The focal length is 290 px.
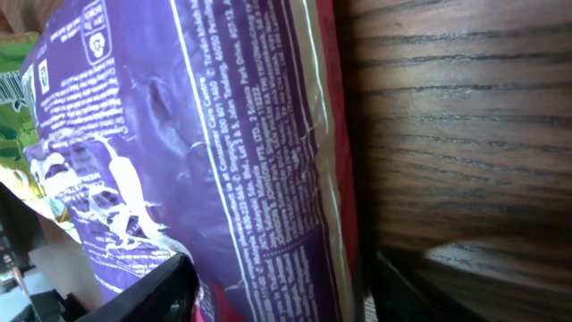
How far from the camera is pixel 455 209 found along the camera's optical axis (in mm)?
80

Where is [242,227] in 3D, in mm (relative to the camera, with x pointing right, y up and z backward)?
(-9, -15, -66)

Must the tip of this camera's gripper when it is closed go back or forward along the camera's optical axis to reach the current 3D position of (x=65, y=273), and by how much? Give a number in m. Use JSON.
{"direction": "forward", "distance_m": 0.406}

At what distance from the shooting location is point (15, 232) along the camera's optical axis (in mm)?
512

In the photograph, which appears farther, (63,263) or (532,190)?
(63,263)

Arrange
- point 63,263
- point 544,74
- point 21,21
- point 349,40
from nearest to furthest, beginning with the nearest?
point 544,74
point 349,40
point 21,21
point 63,263

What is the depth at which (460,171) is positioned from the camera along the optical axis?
0.08m

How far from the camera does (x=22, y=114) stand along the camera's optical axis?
0.642ft

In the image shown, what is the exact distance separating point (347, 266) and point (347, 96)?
50 millimetres

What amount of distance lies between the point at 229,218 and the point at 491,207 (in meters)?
0.07

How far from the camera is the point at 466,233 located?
8.0 cm

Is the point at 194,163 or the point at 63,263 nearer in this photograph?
the point at 194,163

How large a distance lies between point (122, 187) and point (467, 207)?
101 mm

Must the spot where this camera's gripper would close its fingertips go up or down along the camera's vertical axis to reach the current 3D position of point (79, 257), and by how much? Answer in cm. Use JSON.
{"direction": "down", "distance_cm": 9.9}

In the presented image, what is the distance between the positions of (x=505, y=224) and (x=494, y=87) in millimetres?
35

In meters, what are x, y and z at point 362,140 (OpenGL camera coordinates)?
(0.025, 0.006, -0.091)

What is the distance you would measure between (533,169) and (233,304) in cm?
8.0

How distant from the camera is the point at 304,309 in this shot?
0.07m

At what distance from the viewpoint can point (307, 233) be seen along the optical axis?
6.8 cm

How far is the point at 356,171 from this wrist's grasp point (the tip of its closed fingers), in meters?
0.04

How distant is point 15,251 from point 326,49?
689mm

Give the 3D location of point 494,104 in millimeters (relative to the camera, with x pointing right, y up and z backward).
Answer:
(50, 13, -68)

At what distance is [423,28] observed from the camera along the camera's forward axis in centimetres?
7.3

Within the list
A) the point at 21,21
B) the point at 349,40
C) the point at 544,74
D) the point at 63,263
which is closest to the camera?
the point at 544,74

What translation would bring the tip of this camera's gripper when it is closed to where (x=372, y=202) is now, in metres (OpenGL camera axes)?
(0.029, 0.021, -0.001)

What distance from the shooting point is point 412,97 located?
7.9cm

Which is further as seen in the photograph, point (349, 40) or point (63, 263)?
point (63, 263)
